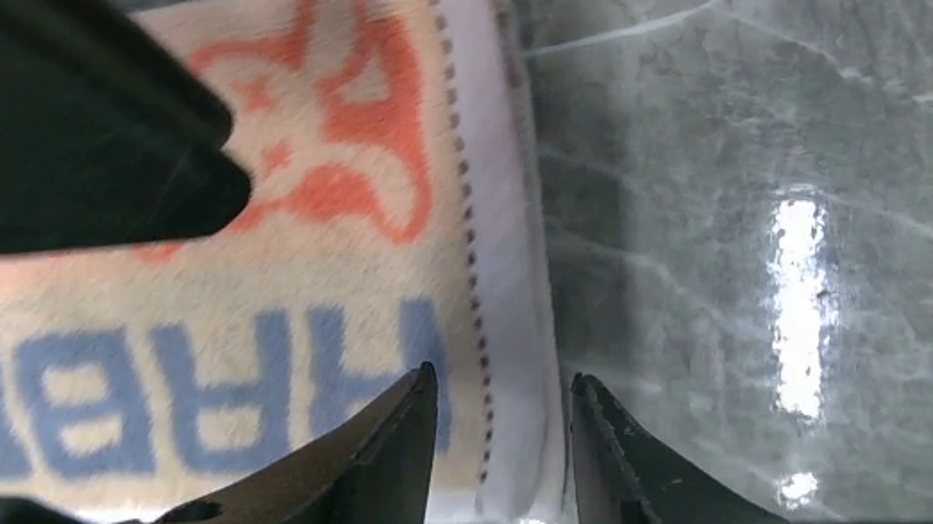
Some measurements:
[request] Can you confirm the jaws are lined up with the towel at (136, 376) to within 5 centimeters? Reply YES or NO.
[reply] NO
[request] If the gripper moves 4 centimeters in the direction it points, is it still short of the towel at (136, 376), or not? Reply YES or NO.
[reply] NO
